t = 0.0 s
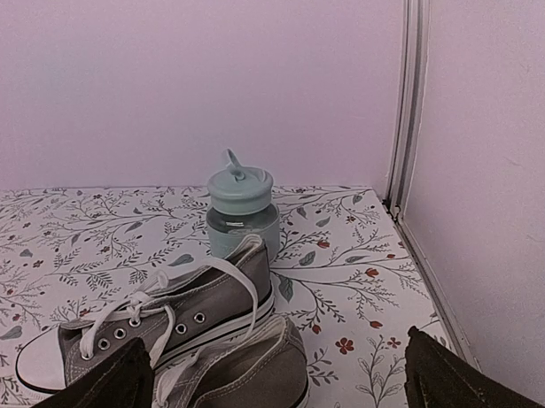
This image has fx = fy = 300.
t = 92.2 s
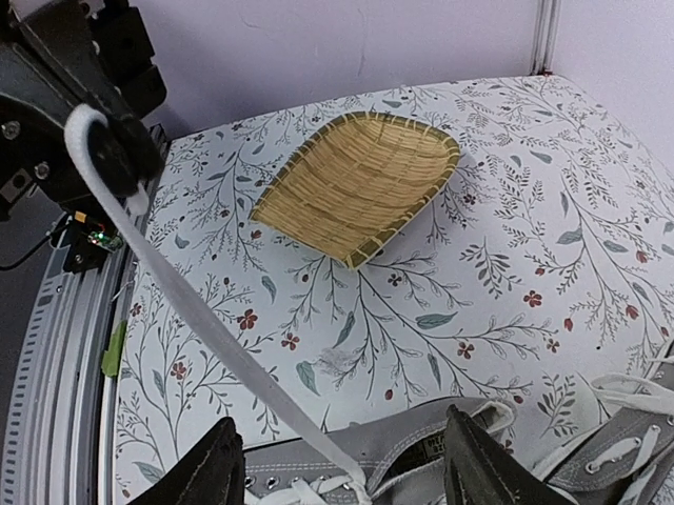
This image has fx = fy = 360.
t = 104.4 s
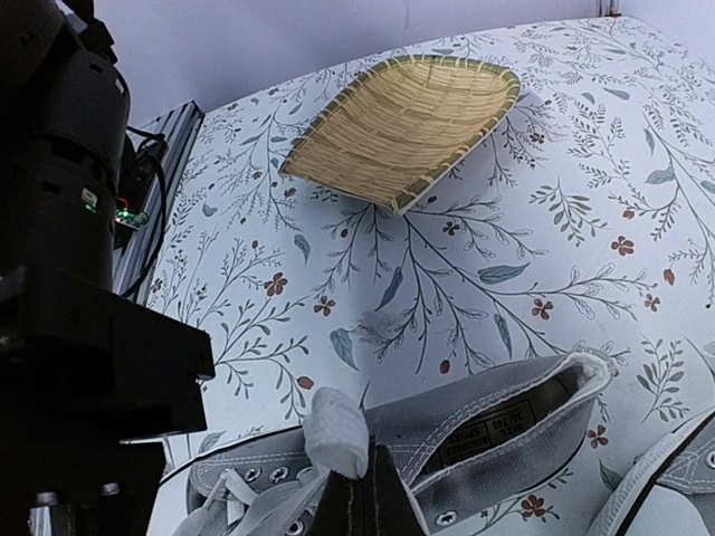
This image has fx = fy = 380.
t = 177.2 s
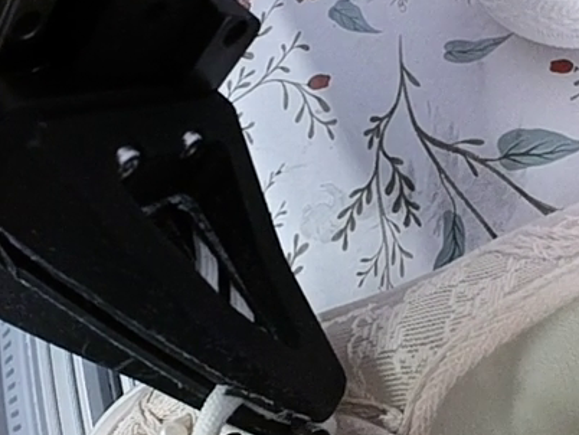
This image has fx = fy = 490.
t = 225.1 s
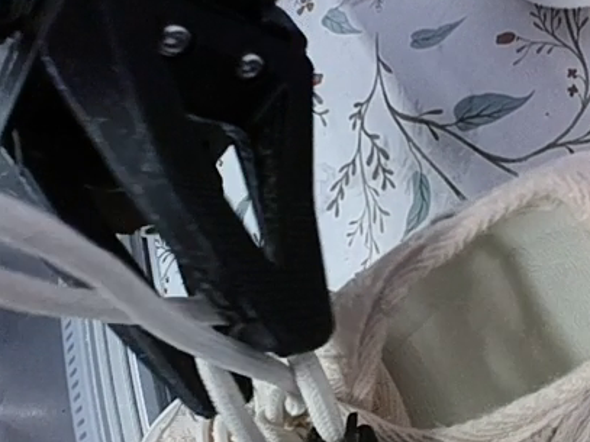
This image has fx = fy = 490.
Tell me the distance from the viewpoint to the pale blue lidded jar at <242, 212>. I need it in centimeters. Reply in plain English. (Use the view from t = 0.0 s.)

Somewhere near 29.0 centimeters.

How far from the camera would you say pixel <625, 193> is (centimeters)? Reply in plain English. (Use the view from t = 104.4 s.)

Estimated at 23.9 centimeters.

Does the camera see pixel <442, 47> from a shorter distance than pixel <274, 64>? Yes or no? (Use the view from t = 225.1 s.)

no

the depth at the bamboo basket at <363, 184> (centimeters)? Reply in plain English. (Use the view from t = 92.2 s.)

38.0 centimeters or so.

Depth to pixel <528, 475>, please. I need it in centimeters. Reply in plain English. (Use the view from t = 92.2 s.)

Approximately 5.8 centimeters.

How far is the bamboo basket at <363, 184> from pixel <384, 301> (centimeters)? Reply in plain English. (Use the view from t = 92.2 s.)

That's roughly 14.0 centimeters.

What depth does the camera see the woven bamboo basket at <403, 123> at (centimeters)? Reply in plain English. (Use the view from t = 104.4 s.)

About 34.1 centimeters from the camera.

